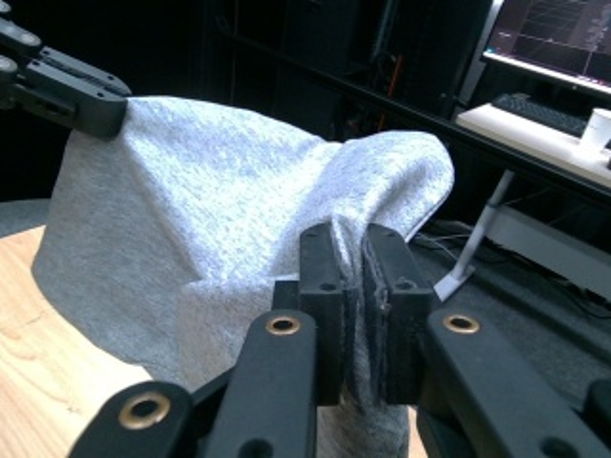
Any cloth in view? yes
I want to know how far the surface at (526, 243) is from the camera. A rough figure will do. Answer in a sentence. Relative to the camera, the surface at (526, 243) sits at a depth of 5 feet.
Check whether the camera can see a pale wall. no
